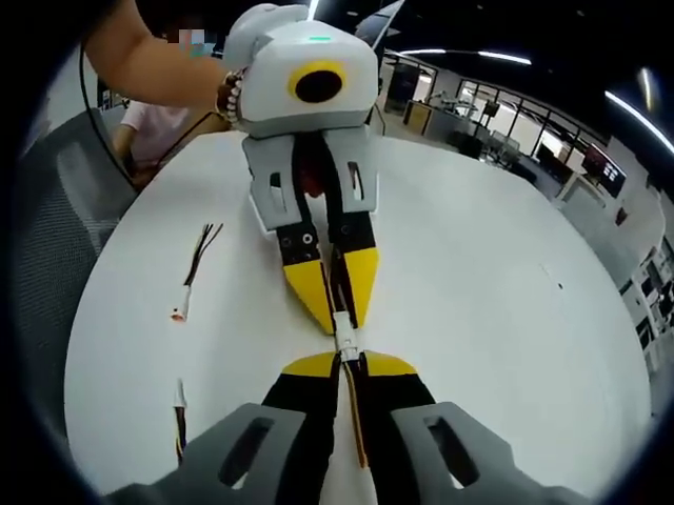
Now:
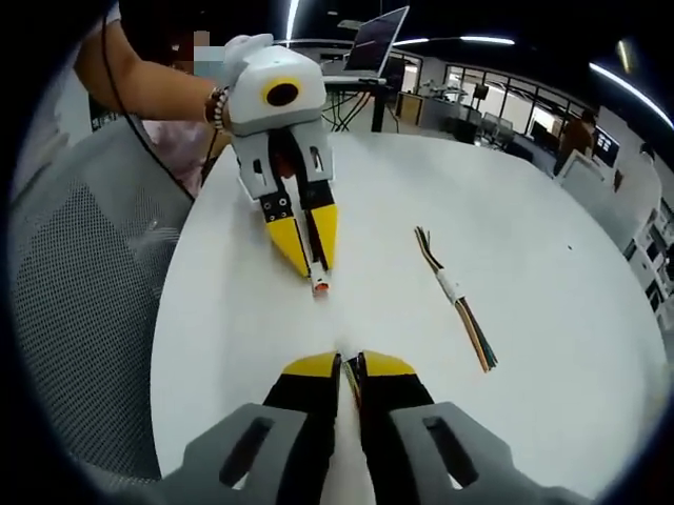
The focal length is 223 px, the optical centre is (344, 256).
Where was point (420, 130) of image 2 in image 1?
[424, 140]
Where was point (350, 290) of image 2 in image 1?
[216, 317]
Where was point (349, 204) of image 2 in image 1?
hidden
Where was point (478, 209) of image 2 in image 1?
[444, 228]
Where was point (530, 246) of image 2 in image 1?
[506, 283]
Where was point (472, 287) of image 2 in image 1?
[388, 340]
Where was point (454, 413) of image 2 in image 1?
on the gripper
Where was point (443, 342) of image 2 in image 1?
hidden
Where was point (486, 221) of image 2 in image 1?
[449, 244]
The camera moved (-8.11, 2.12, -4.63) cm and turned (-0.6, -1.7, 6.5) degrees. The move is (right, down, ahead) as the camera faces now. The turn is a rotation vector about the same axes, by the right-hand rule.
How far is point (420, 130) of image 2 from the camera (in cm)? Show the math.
In image 1: (424, 140)
Lens distortion: too large to triangulate
Depth by eye ≈ 374.9 cm
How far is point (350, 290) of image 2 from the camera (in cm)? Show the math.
In image 1: (216, 317)
Lens distortion: too large to triangulate
Depth by eye ≈ 17.6 cm
